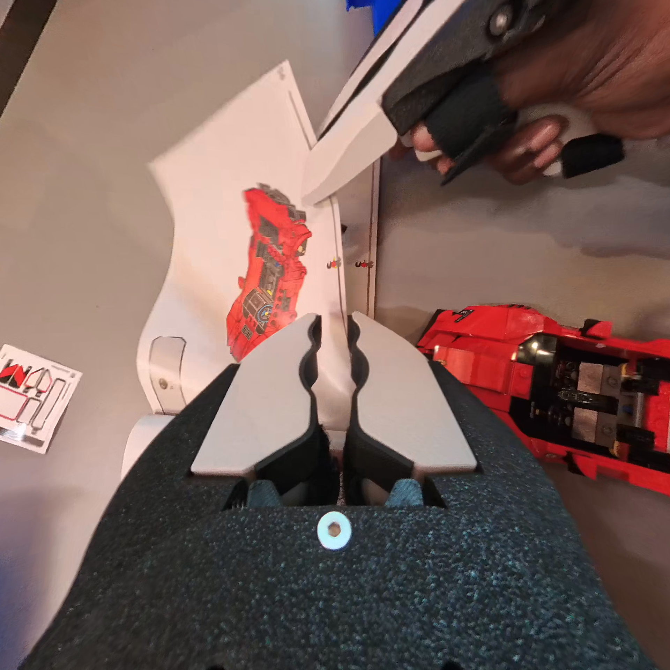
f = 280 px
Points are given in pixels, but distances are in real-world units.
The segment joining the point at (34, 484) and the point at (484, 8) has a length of 30.5 cm.
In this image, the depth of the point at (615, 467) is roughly 11.7 cm.
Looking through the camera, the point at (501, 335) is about 13.2 cm away.
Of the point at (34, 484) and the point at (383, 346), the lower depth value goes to the point at (383, 346).
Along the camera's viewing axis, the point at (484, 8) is 7.5 cm out.
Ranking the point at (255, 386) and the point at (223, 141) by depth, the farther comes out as the point at (223, 141).
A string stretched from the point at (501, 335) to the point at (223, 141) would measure 16.6 cm.
